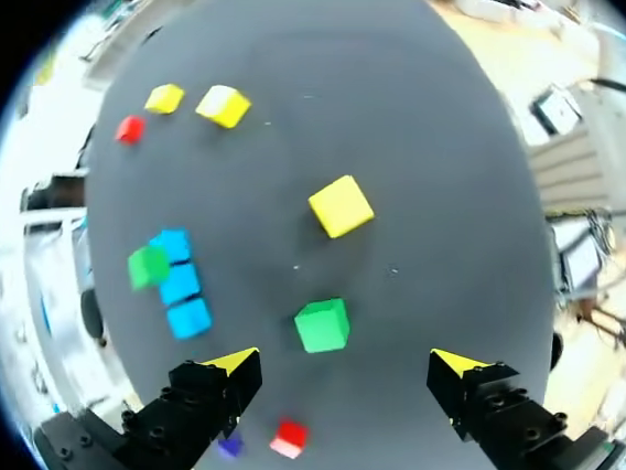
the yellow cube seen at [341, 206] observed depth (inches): 5.5
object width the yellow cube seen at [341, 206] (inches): 1.2
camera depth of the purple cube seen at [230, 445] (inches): 8.5
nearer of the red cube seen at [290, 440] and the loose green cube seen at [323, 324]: loose green cube
